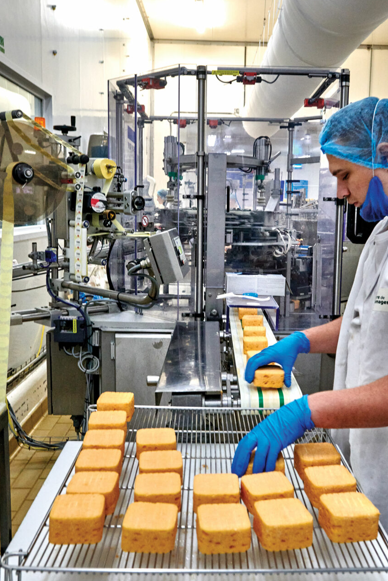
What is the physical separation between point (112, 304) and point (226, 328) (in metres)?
1.01

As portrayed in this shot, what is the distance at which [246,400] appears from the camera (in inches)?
64.3

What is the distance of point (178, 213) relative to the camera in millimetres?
3351

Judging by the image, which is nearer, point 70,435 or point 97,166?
point 97,166

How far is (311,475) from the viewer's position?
101 cm

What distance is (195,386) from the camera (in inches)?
70.1

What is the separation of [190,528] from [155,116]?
3.56 meters

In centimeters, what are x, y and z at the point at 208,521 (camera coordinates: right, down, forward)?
(3, 39, 86)

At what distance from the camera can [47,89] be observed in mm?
3646

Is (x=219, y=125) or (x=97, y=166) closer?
(x=97, y=166)

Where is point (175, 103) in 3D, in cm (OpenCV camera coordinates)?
(-12, -125, 337)

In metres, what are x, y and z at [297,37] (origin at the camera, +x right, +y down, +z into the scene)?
(0.73, -1.79, 3.49)

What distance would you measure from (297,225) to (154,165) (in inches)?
46.7

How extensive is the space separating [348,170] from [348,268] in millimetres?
2740

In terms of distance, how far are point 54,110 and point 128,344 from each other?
1945 mm

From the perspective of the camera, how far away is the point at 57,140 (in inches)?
87.4

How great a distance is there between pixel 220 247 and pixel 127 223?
795 millimetres

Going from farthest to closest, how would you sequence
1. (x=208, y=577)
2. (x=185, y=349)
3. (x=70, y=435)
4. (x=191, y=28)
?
(x=191, y=28)
(x=70, y=435)
(x=185, y=349)
(x=208, y=577)

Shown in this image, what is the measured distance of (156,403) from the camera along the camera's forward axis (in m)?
1.86

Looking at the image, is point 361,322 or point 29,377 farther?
point 29,377

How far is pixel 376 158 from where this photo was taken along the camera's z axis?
1296 millimetres

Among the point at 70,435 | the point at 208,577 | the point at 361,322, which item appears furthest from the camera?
the point at 70,435

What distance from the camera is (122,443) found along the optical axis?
1150mm
